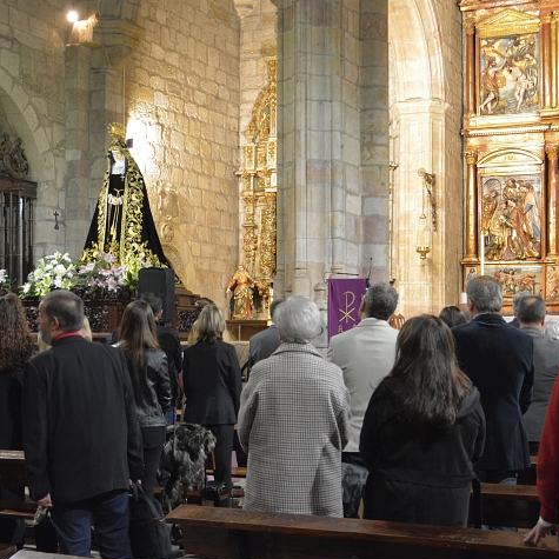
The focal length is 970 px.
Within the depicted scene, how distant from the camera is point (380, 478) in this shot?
3578 mm

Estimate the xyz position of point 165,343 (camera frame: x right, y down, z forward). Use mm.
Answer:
(-766, 427, 6462)

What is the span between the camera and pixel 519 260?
19382 millimetres

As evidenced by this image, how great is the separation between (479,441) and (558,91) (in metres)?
16.9

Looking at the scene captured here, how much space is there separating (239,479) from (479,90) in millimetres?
13667

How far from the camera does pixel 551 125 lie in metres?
19.2

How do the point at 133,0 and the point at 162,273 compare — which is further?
the point at 133,0

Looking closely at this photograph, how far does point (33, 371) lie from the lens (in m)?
3.80

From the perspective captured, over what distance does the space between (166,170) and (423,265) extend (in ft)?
19.0

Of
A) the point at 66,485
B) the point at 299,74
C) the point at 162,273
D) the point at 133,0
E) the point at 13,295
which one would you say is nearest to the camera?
the point at 66,485

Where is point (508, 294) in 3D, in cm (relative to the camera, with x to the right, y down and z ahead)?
(458, 31, 1937)

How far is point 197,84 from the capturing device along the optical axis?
57.1 feet

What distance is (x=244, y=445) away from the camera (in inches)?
155

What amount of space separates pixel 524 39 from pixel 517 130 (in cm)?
193

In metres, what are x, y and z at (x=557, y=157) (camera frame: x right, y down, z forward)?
(5.48, -2.41, 19.20)

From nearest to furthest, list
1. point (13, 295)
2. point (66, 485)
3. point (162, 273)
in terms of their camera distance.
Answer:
point (66, 485)
point (13, 295)
point (162, 273)

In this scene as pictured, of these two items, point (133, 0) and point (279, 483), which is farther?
point (133, 0)

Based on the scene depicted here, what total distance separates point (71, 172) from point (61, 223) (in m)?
0.78

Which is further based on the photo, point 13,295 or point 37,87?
point 37,87

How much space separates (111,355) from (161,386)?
126cm

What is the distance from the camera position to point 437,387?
3409 mm

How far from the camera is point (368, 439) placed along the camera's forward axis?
3521 mm

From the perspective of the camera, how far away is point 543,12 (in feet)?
63.8
